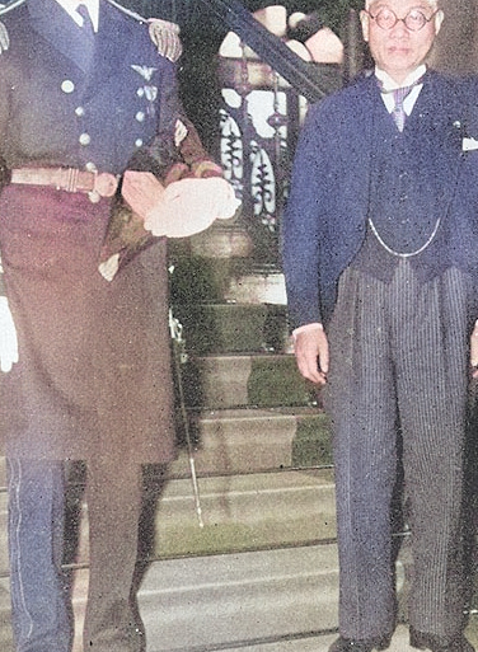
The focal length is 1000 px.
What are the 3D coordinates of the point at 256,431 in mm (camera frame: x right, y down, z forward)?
(56, 346, 3312)

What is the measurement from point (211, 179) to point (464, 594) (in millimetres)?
1222

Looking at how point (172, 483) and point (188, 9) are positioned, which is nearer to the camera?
point (172, 483)

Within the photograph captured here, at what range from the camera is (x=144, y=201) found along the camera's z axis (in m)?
2.31

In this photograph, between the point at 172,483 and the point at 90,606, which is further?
the point at 172,483

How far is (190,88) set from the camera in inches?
232

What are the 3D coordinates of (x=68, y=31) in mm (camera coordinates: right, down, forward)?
(-398, -686, 2292)

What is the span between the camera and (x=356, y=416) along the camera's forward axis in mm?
2534

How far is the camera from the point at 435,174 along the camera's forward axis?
2.52m

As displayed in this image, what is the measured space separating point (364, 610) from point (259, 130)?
445 centimetres

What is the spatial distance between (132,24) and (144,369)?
0.84 m

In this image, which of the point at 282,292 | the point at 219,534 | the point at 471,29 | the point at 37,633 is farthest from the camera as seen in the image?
the point at 471,29

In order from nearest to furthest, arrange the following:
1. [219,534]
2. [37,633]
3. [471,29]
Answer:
[37,633]
[219,534]
[471,29]

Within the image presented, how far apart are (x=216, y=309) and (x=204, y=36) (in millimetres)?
3012

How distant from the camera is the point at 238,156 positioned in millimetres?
5459

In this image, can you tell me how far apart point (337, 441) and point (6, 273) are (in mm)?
931

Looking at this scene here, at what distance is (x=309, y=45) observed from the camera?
7.33 meters

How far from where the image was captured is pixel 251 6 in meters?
7.26

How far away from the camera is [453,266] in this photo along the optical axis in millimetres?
2529

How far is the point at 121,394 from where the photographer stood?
232cm

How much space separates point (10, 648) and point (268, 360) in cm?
152

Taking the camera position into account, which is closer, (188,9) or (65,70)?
(65,70)

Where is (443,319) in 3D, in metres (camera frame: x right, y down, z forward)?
(0.51, -0.02, 2.52)
